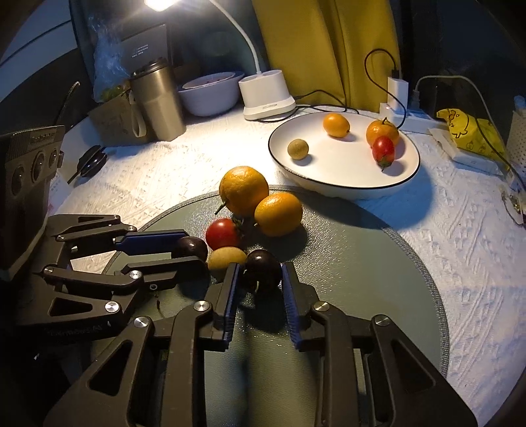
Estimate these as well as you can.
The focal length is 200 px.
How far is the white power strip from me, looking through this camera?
Maybe 9.2 inches.

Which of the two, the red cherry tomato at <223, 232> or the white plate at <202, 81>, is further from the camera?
I'd go with the white plate.

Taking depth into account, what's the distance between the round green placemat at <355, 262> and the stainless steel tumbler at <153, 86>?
About 15.3 inches.

